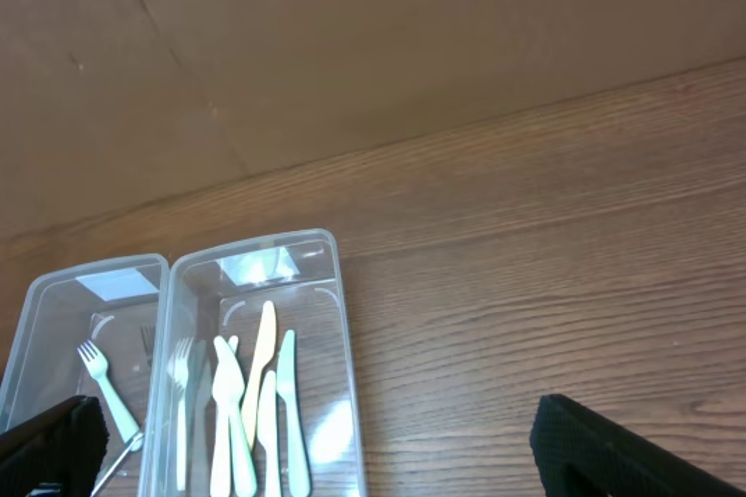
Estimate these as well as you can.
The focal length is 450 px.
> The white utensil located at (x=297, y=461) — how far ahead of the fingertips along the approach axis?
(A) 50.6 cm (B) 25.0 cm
B
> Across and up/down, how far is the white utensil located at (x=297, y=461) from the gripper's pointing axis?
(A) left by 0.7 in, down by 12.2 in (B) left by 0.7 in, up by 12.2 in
A
